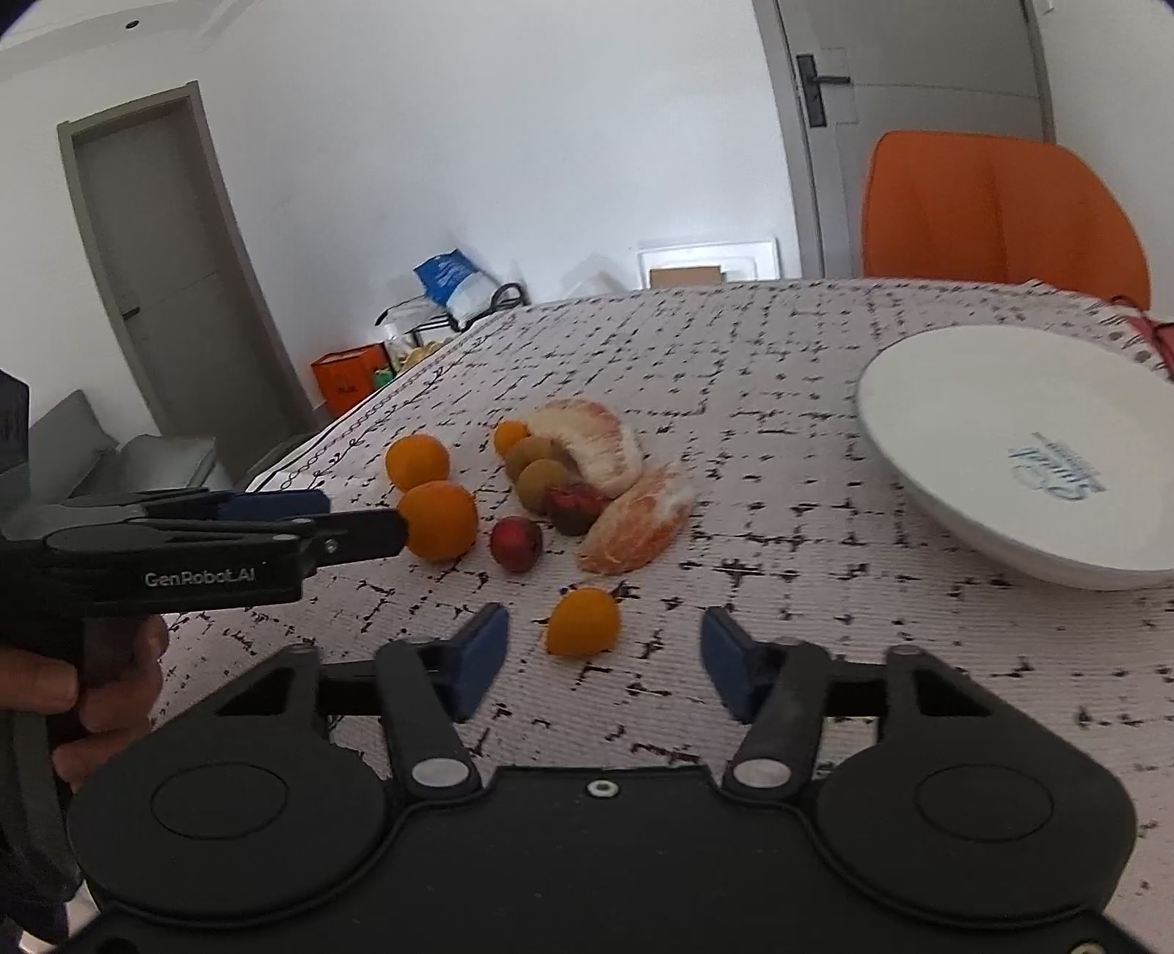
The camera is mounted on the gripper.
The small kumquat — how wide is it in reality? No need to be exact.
Approximately 3 cm.
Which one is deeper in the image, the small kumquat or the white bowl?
The white bowl is deeper.
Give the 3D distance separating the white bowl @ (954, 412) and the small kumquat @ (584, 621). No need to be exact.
Roughly 21 cm in a straight line.
